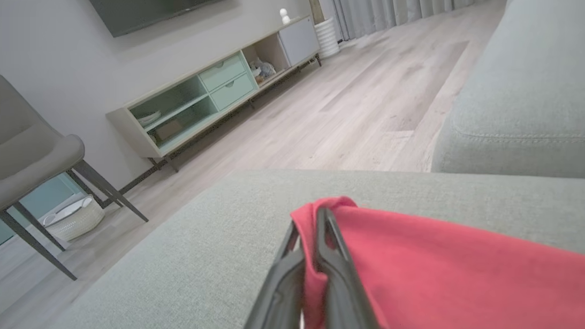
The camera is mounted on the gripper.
Which is nearest the camera out of pixel (371, 48) and pixel (190, 134)? Use a full sentence.
Answer: When pixel (371, 48) and pixel (190, 134) are compared by distance to the camera, the closer is pixel (190, 134).
Determine the distance from pixel (153, 243) to pixel (190, 213). Use centimetres. Tell me briefly.
Answer: The real-world distance between pixel (153, 243) and pixel (190, 213) is approximately 7.0cm.
What depth would a depth sensor at the camera report for pixel (510, 135)? Use centimetres. Tell me briefly.
Answer: Pixel (510, 135) is at a depth of 33.8cm.
Is the separation between pixel (153, 243) and the camera under 20cm?
Answer: No.
From where the camera is, is pixel (571, 174) the more distant one compared to pixel (251, 1)?
Answer: No.
